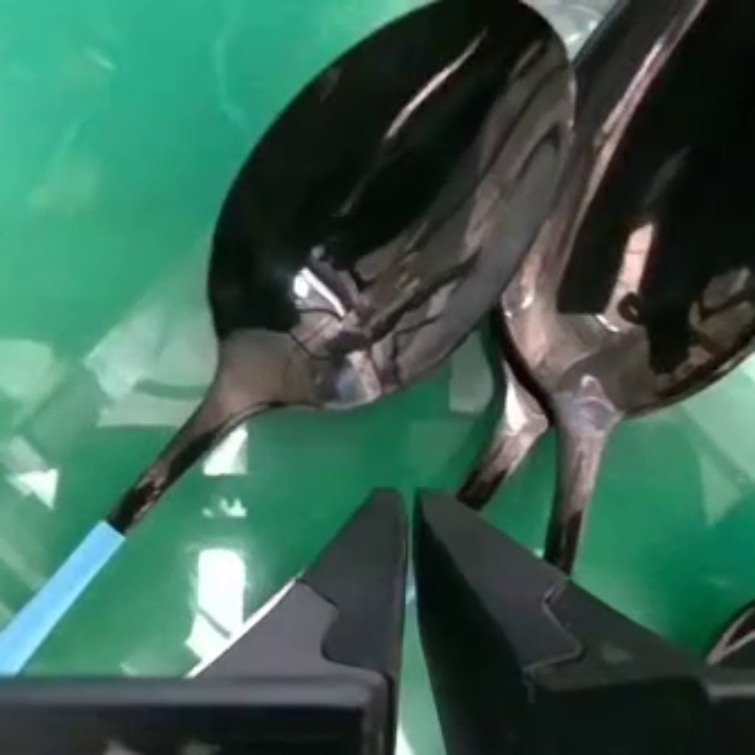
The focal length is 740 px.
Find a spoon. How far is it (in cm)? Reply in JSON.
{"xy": [388, 199], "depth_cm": 10.5}
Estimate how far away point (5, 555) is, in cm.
12.5
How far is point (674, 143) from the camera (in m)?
0.103
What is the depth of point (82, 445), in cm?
12.5
